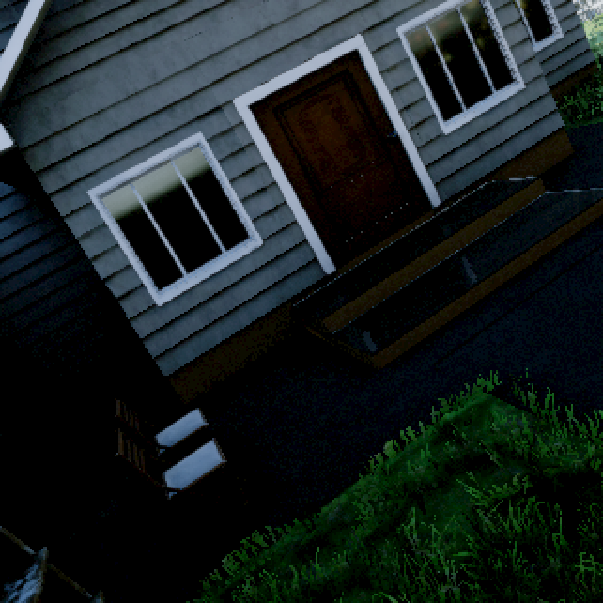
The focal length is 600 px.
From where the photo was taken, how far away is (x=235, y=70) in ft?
21.2

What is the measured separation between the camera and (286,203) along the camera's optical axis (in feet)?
22.4

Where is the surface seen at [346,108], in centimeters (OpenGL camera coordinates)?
(54, 229, -696)

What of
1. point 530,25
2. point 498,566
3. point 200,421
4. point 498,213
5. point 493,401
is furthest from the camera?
point 530,25

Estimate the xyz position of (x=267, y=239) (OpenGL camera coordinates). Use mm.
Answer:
(-375, 719, -6804)

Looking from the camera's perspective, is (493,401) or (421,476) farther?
(493,401)

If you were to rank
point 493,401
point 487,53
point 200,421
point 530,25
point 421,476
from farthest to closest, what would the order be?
point 530,25 > point 487,53 > point 200,421 > point 493,401 > point 421,476

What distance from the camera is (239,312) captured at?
6811mm

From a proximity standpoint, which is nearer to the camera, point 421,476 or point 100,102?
point 421,476

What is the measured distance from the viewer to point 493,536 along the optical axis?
114 inches

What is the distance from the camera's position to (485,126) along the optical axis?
7.45m

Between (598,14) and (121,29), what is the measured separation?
894 inches

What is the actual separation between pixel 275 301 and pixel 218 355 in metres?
0.88

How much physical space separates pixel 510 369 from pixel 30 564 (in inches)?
123

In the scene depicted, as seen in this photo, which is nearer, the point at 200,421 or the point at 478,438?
the point at 478,438

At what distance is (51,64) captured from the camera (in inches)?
233

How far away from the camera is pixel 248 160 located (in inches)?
260

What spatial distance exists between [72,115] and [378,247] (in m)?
3.68

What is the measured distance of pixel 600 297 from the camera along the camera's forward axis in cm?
442

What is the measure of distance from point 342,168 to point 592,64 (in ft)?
24.4

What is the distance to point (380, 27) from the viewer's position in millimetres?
6882

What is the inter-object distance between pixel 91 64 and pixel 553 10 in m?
9.01

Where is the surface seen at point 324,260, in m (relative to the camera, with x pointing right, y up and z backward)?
(0.27, 0.50, -7.01)
